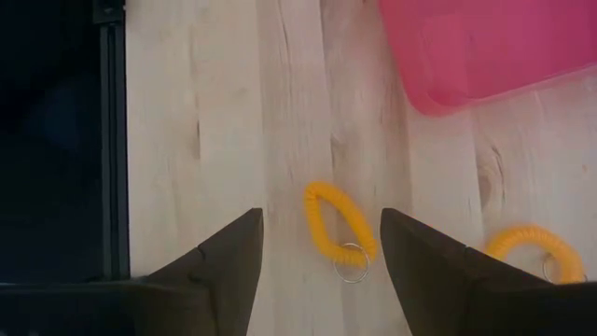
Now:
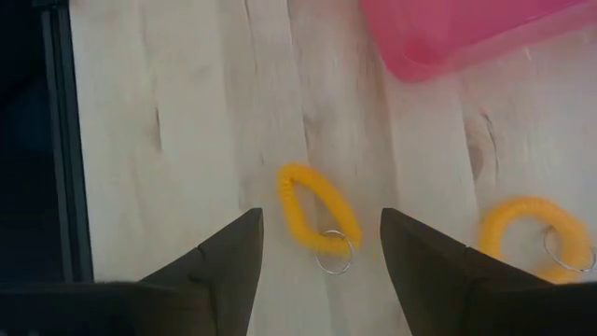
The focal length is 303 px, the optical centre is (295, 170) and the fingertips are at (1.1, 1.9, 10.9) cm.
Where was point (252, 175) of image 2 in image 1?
[280, 188]
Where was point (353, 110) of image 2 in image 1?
[376, 136]
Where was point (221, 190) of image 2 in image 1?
[251, 200]
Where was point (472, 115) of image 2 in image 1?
[483, 148]
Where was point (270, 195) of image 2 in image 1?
[297, 208]
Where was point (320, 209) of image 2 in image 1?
[341, 223]
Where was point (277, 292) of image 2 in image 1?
[297, 296]
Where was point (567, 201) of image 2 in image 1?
[565, 232]
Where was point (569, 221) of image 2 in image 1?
[566, 250]
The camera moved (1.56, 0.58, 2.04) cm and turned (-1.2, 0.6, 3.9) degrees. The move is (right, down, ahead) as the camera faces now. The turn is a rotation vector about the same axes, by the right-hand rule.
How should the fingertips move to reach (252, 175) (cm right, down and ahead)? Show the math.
Match in image 1: (280, 188)
Lens distortion: small
With the camera's turn undone = (280, 188) rotated by (1.2, -0.6, -3.9) degrees = (278, 183)
Shift in x = 278 − 252 = 26 px
Pixels from centre = 278 − 295 = -17 px
Depth = (focal length × move right − pixels from centre × move ahead) ÷ shift = (303 × 1.56 − (-17) × 2.04) ÷ 26 = (472.68 − (-34.68)) ÷ 26 = 507.36 ÷ 26 = 19.5 cm
Right of the camera = (x − centre x) × depth ÷ focal length = (252 − 295) × 19.5 ÷ 303 = -2.8 cm
Down from the camera = (y − centre y) × depth ÷ focal length = (175 − 170) × 19.5 ÷ 303 = 0.3 cm
Offset = (right, down, depth) − fingertips = (-2.8, 0.3, 19.5) − (1.1, 1.9, 10.9) = (-3.9, -1.6, 8.6) cm
Between the fingers? no
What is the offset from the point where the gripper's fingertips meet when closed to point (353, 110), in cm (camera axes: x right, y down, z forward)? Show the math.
Match in image 1: (376, 136)
Lens distortion: small
With the camera's turn undone = (376, 136) rotated by (1.2, -0.6, -3.9) degrees = (370, 124)
Shift in x = 370 − 353 = 17 px
Pixels from centre = 370 − 295 = 75 px
Depth = (focal length × move right − pixels from centre × move ahead) ÷ shift = (303 × 1.56 − 75 × 2.04) ÷ 17 = (472.68 − 153) ÷ 17 = 319.68 ÷ 17 = 18.8 cm
Right of the camera = (x − centre x) × depth ÷ focal length = (353 − 295) × 18.8 ÷ 303 = 3.6 cm
Down from the camera = (y − centre y) × depth ÷ focal length = (110 − 170) × 18.8 ÷ 303 = -3.7 cm
Offset = (right, down, depth) − fingertips = (3.6, -3.7, 18.8) − (1.1, 1.9, 10.9) = (2.5, -5.6, 7.9) cm
Between the fingers? no
